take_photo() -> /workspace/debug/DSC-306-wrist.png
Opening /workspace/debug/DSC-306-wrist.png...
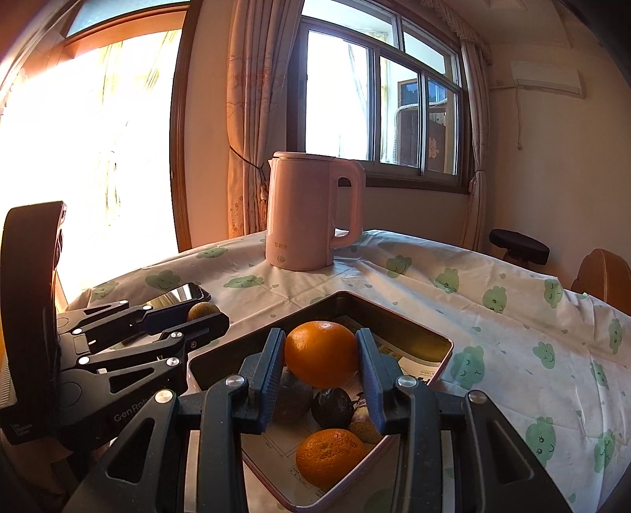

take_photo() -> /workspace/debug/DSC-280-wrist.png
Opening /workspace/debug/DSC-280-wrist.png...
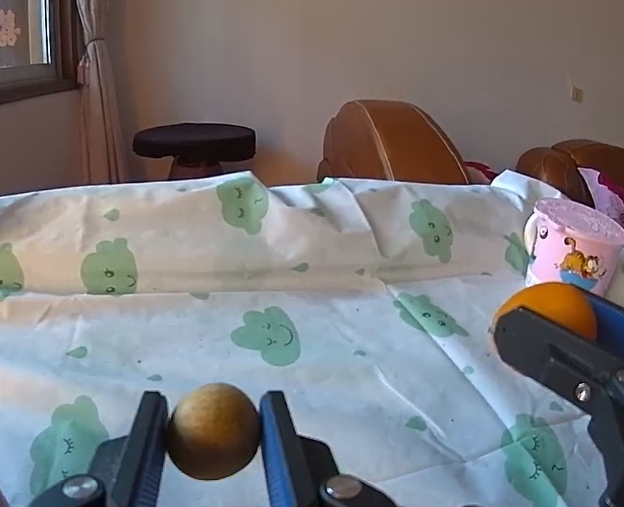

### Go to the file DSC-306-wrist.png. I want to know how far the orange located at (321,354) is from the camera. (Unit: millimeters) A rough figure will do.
About 102 mm.

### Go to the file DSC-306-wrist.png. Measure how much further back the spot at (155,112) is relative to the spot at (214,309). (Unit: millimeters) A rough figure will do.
About 547 mm.

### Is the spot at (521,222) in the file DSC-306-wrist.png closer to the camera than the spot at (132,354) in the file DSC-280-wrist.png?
No.

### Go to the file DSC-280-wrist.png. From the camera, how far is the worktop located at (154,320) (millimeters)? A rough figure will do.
About 278 mm.

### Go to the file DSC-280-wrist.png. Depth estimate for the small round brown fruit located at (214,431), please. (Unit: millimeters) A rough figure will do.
About 98 mm.

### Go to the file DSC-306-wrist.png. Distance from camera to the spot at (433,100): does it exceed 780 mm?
Yes.

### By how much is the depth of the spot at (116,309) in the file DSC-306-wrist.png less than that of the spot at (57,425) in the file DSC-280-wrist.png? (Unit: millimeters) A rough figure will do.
43 mm.

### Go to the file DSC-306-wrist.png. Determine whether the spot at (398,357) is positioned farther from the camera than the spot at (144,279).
No.

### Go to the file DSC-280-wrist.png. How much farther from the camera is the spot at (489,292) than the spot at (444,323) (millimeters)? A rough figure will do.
About 61 mm.

